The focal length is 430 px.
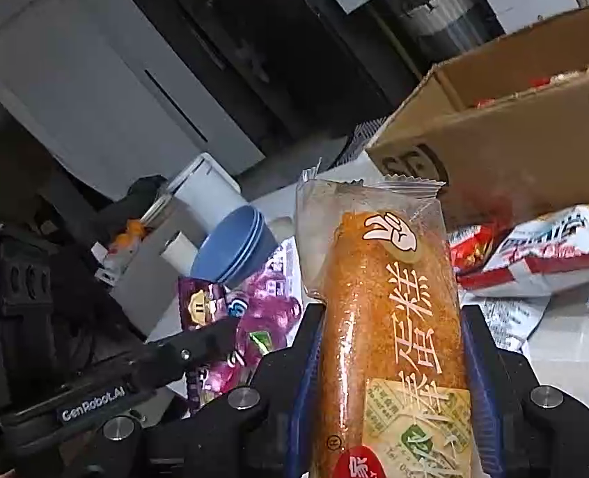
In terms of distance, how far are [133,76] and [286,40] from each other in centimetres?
183.7

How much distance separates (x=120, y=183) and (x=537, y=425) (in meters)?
3.648

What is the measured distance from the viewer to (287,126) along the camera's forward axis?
2871 millimetres

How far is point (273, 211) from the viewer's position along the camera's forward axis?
108.3 centimetres

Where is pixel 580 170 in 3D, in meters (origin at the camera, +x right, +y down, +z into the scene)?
(0.172, -0.041, 0.214)

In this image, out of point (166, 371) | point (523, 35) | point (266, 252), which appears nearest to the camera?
point (166, 371)

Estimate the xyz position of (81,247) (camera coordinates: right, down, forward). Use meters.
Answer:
(-0.781, 0.040, 1.409)

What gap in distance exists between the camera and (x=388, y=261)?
0.111 m

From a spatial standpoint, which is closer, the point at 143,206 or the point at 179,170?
the point at 143,206

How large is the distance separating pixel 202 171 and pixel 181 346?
3.086 feet

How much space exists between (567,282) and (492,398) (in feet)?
0.487

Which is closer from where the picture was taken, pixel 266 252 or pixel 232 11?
pixel 266 252

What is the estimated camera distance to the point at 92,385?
166mm

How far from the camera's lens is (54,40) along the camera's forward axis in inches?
117.47

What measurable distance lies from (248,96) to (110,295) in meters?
2.007

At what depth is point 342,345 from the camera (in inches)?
3.93

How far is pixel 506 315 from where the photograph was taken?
0.718ft

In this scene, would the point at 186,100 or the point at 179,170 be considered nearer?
the point at 186,100

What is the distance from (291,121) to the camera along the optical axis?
9.201ft

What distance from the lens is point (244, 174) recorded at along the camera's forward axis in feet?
11.649

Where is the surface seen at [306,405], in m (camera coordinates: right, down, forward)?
(0.001, 0.035, 0.086)

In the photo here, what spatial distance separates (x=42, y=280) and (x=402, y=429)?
242 millimetres

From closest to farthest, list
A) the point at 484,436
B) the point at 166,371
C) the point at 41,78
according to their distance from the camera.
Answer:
the point at 484,436 → the point at 166,371 → the point at 41,78
